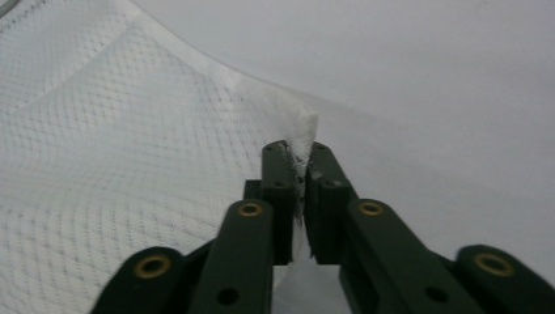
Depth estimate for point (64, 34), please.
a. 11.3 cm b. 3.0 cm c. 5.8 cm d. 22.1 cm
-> d
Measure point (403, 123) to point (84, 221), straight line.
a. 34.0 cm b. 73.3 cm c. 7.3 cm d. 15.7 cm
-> d
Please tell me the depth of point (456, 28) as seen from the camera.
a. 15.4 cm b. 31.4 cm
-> a
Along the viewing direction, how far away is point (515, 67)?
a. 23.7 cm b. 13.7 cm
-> b
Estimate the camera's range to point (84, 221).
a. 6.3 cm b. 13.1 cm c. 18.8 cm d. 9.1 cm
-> b
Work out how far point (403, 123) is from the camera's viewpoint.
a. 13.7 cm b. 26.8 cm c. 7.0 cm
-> a
